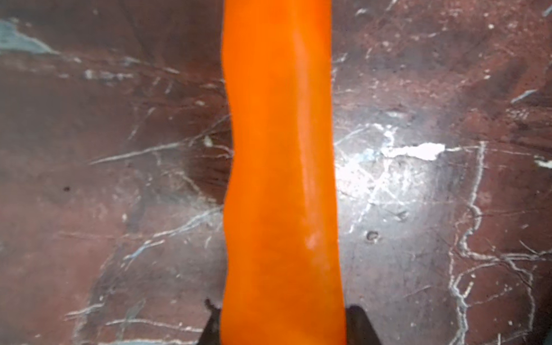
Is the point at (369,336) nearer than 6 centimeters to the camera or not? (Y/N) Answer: N
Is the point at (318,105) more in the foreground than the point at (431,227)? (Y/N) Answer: Y
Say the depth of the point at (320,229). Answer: Roughly 7.1 centimeters from the viewpoint.
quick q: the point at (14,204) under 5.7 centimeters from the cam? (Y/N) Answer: N
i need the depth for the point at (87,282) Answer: Somewhere near 12.9 centimeters.
